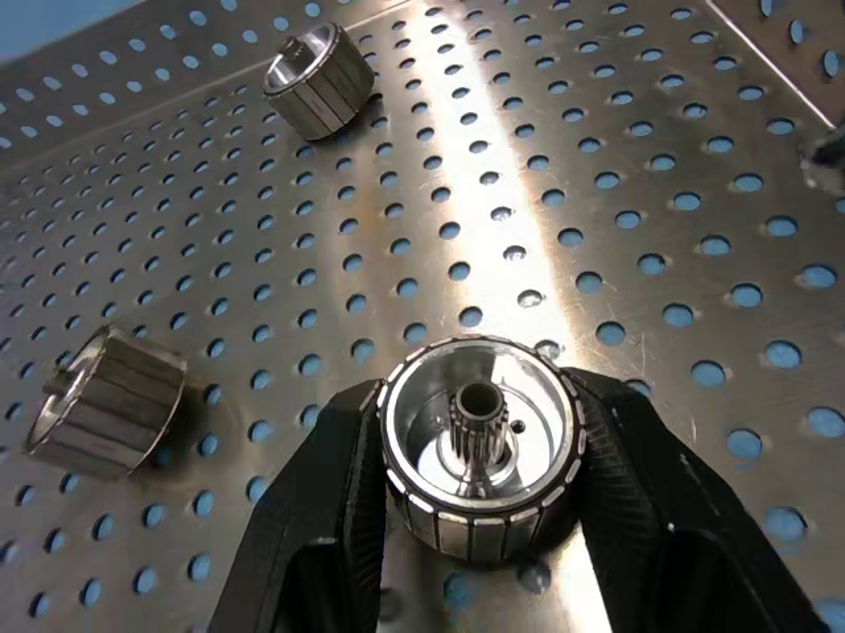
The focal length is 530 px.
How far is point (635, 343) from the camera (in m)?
0.120
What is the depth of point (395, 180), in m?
0.178
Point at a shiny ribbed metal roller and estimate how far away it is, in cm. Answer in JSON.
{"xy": [318, 79], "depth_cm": 18.6}
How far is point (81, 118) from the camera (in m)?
0.270
